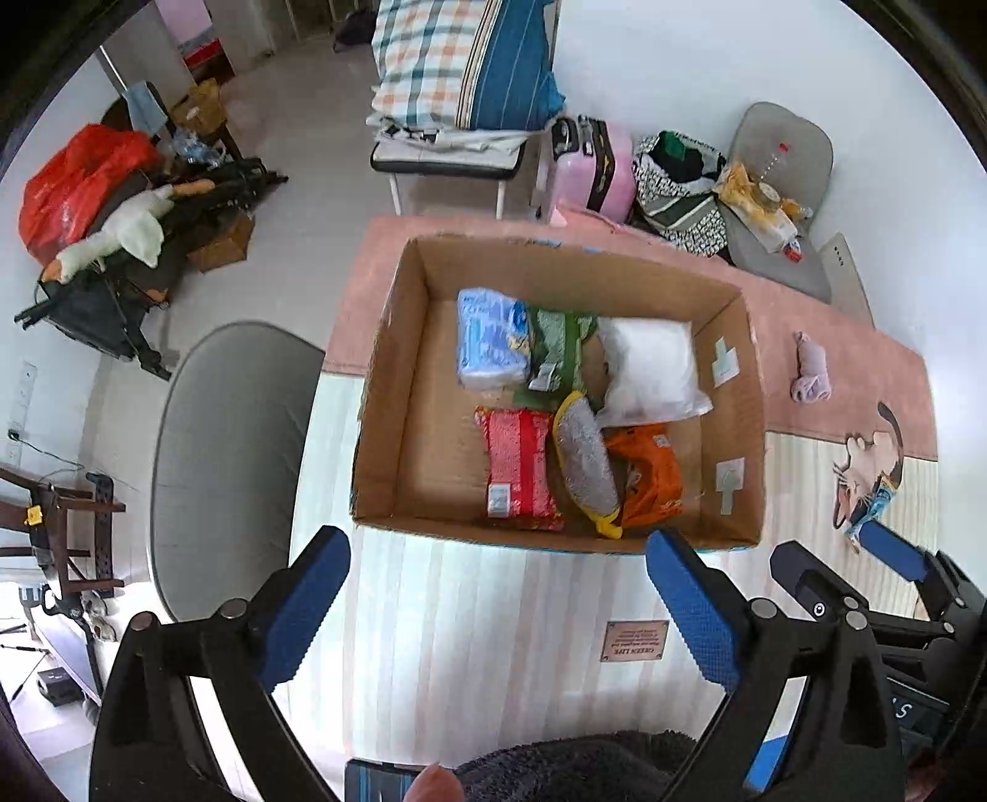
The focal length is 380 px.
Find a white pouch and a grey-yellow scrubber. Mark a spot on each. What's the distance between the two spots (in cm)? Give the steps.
White pouch: at (647, 371), depth ≈ 34.1 cm
Grey-yellow scrubber: at (586, 461), depth ≈ 33.5 cm
Difference across the image ≈ 10.5 cm
Depth difference = 34.1 − 33.5 = 0.6 cm
Distance = √(difference across the image² + depth difference²) = √(10.5² + 0.6²) = 10.5 cm
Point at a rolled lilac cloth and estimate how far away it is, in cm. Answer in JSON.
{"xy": [810, 371], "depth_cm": 38.5}
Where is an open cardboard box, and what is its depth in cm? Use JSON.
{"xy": [406, 395], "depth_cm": 37.3}
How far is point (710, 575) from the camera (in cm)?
8.5
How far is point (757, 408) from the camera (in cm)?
29.4
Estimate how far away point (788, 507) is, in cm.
37.6
